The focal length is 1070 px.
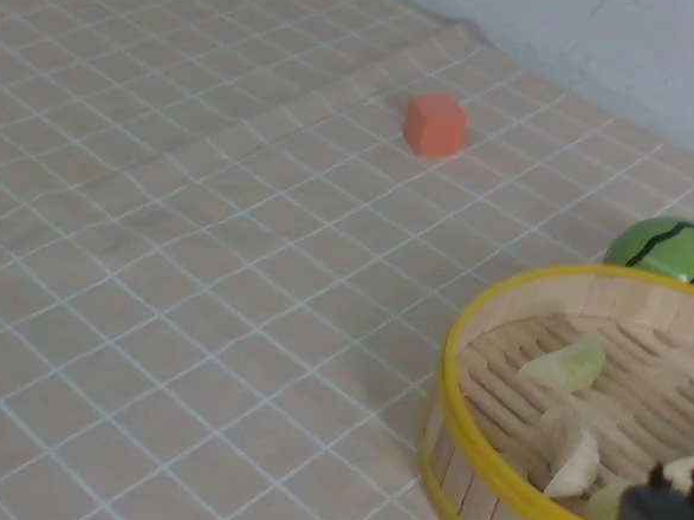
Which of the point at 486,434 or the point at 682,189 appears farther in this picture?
the point at 682,189

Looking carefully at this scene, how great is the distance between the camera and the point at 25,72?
0.900 m

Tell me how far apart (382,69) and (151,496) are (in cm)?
52.6

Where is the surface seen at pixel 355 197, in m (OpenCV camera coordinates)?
(0.006, -0.047, 0.814)

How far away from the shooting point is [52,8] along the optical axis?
1.000 m

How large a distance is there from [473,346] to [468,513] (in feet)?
0.382

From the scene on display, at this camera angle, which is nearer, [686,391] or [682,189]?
[686,391]

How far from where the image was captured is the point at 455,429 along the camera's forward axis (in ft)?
1.812

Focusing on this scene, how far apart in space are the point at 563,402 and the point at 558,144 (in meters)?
0.351

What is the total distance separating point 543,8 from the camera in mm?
1006

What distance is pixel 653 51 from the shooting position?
0.940 metres

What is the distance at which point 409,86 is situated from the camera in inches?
37.97

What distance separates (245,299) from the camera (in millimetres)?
702

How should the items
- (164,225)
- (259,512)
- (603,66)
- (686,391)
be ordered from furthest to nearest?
(603,66) > (164,225) > (686,391) > (259,512)

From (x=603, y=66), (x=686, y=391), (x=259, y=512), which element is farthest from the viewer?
(x=603, y=66)

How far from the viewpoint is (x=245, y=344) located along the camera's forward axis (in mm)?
668

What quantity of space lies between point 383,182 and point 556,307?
0.215 meters

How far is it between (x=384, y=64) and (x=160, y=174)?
0.899ft

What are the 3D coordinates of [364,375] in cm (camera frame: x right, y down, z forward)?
(1.1, 7.1, 66.1)

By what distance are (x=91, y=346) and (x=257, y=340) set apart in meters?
0.103

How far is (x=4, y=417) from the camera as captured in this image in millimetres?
593

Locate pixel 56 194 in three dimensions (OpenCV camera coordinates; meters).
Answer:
(-0.211, -0.048, 0.768)

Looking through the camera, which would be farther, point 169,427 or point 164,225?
point 164,225
